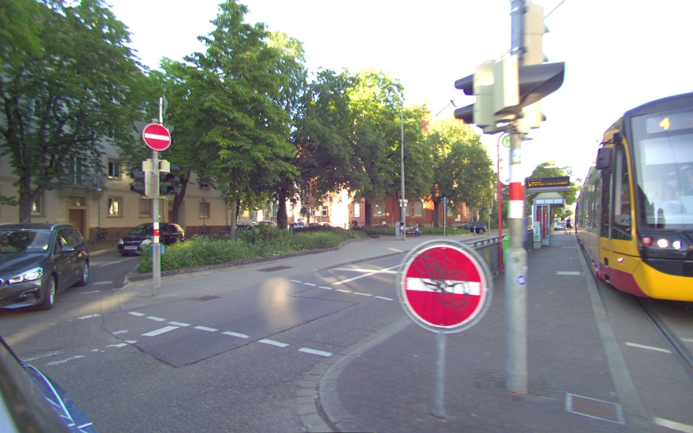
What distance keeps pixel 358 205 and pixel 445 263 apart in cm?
4252

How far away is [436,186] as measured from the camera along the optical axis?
120 feet

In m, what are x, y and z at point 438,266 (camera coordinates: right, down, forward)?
(2.96, 1.53, 10.97)

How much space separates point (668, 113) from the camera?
546 centimetres

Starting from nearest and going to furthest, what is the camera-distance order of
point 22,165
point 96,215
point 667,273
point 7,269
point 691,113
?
point 667,273, point 691,113, point 7,269, point 22,165, point 96,215

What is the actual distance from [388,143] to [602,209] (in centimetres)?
2464

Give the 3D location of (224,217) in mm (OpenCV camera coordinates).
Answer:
(-13055, 224, 40378)

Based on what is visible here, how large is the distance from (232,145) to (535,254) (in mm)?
12277

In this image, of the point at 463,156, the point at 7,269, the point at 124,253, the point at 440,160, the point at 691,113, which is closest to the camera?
the point at 691,113

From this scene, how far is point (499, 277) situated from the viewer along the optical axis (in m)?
8.06

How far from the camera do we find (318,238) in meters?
17.1

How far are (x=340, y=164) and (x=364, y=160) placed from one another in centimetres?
333

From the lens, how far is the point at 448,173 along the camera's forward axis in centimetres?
3598

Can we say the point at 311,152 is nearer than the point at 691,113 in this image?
No

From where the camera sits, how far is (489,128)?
267 cm

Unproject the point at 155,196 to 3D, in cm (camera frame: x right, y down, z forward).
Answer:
(-1705, -168, 3310)

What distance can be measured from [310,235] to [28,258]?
11342mm

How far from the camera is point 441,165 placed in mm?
38276

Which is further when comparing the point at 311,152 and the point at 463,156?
the point at 463,156

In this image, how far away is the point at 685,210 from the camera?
5059 millimetres

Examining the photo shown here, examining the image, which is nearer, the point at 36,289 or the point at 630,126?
the point at 630,126

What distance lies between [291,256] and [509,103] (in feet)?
38.7

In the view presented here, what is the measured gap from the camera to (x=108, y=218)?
28.7m
